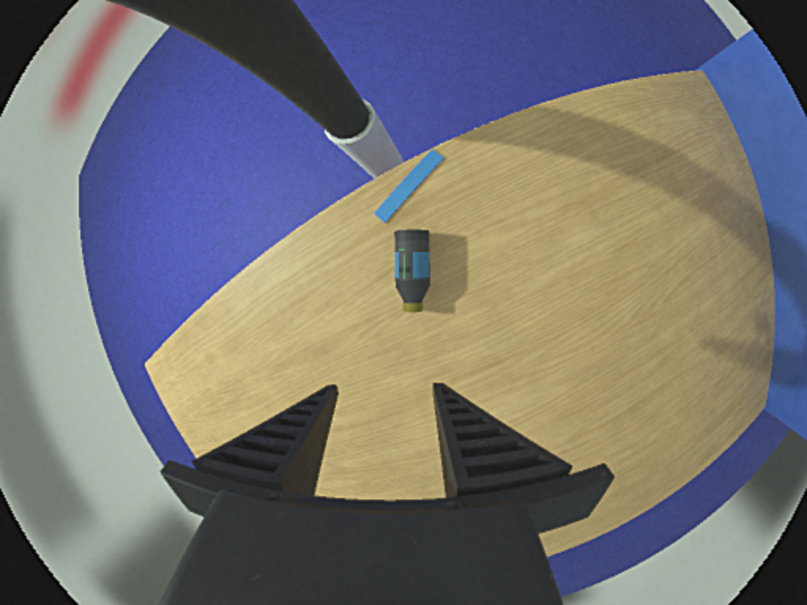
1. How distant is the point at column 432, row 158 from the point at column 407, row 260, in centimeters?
17.0 cm
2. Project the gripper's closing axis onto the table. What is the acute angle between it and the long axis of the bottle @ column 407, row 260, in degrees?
89°
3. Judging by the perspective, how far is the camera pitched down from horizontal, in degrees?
76°
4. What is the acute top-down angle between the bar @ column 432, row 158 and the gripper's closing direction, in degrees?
46°
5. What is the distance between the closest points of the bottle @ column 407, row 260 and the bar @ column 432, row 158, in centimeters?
2.9 cm
